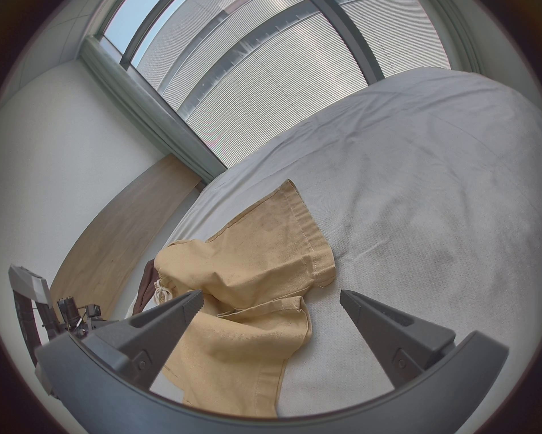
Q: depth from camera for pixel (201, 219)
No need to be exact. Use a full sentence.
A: In camera coordinates, pixel (201, 219) has a depth of 59 centimetres.
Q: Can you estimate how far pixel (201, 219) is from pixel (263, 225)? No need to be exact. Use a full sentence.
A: Pixel (263, 225) and pixel (201, 219) sit about 42 centimetres from each other.
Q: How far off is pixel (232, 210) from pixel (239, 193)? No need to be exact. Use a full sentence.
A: The real-world distance between pixel (239, 193) and pixel (232, 210) is approximately 9 centimetres.
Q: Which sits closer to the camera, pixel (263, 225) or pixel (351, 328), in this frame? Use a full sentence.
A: Between pixel (351, 328) and pixel (263, 225), the nearer to the camera turns out to be pixel (351, 328).
